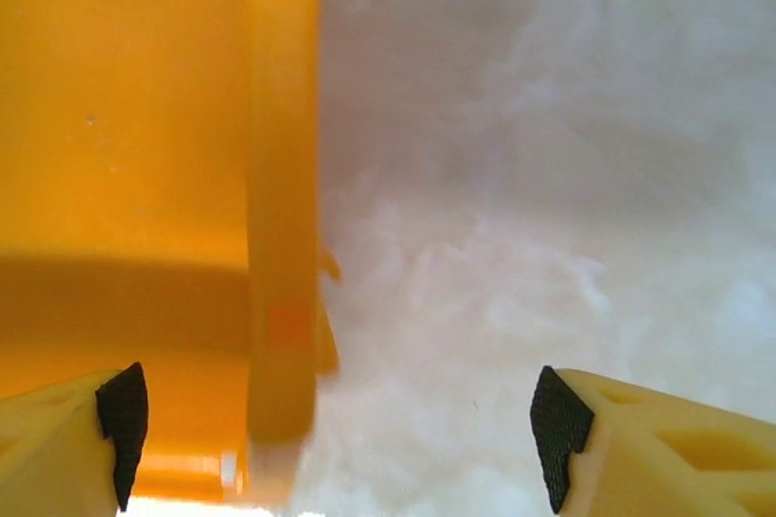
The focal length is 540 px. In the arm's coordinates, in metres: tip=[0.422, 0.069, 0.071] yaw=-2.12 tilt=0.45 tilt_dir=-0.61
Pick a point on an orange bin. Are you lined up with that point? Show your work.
Orange bin: pixel (106, 28)
Where the gripper would land: (330, 314)
Gap right in the image ≈ -0.061 m
Gap up in the image ≈ 0.081 m
Image right, in the arm's axes = (cos(yaw), sin(yaw)) = (cos(-2.12), sin(-2.12)) = (-0.522, -0.853)
Image up, in the arm's axes = (-sin(yaw), cos(yaw)) = (0.853, -0.522)
Move = gap right × image right + gap up × image up = -0.061 × (-0.522, -0.853) + 0.081 × (0.853, -0.522) = (0.101, 0.010) m
Goal = tip + move = (0.422, 0.069) + (0.101, 0.010) = (0.523, 0.079) m
Length of the move = √(0.101² + 0.010²) = 0.101 m
Lined up (within 0.02 m)? 0.101 ≥ 0.02, so no
